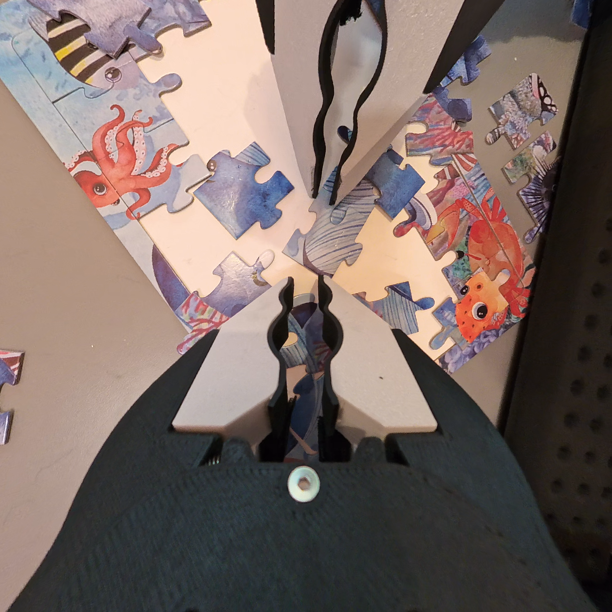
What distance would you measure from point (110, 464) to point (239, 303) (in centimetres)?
10.0

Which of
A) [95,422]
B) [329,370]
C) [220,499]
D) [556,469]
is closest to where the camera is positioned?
[220,499]

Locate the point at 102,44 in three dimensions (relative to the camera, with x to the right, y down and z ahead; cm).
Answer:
(-10.5, -13.5, 13.2)

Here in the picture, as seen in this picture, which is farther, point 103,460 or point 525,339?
point 525,339

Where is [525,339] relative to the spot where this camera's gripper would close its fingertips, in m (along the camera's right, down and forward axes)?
(0.151, 0.039, 0.025)

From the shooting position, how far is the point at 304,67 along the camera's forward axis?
0.10 meters

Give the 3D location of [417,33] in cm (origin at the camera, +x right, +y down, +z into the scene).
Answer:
(3.8, -9.2, 8.7)

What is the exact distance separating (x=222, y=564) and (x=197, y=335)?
0.386 ft

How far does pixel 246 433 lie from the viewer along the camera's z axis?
6.7 centimetres

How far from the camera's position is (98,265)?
13.6 centimetres

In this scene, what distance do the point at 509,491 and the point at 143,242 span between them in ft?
0.56

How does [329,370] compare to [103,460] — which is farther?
[329,370]

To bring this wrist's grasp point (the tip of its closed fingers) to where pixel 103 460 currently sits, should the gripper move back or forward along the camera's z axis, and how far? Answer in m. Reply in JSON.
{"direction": "back", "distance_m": 0.095}

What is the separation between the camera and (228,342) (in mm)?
89

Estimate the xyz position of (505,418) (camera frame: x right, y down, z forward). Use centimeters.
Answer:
(14.1, 8.0, 18.2)

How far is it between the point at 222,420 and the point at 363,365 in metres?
0.04

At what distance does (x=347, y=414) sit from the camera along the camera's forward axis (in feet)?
0.22

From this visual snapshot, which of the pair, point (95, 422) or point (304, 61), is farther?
point (95, 422)

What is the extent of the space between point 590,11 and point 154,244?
0.34 m

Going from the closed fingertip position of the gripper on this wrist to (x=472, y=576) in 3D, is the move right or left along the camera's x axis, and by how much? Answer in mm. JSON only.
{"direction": "right", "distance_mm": 25}

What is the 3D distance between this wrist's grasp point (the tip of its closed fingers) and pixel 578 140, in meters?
0.21

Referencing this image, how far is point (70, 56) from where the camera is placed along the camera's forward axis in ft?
0.43

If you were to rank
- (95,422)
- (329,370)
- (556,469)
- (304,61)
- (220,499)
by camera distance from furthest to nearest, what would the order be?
(556,469) > (95,422) > (304,61) > (329,370) > (220,499)

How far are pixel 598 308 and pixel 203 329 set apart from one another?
25.0 centimetres

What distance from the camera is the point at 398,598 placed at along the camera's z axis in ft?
0.12

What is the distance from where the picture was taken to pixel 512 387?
0.18 meters

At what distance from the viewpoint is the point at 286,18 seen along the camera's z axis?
92mm
